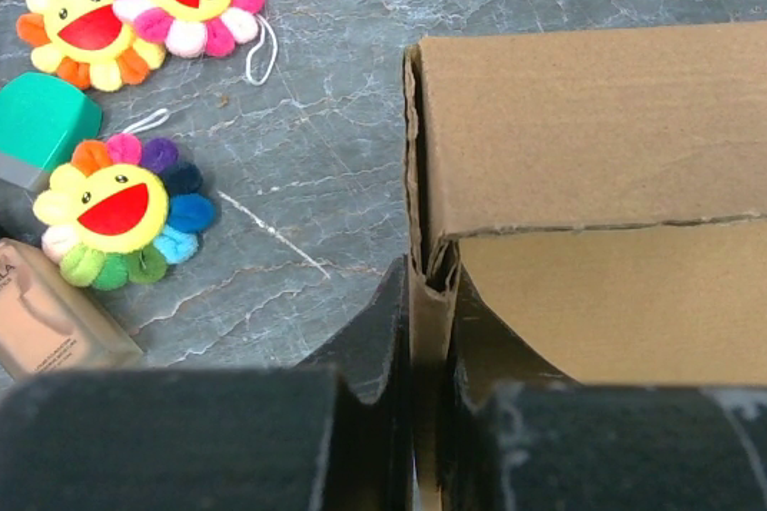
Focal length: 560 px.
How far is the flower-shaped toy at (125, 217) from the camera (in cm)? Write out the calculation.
Actual span ~ 6.6 cm
Endpoints: (107, 141), (141, 282)
Apparent span = sqrt((141 - 107)**2 + (282 - 141)**2) = 145 px
Depth = focal length * actual span / apparent span = 560 * 6.6 / 145 = 25.5 cm
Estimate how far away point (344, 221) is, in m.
0.263
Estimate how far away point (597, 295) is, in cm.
17.6
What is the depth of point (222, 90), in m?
0.280
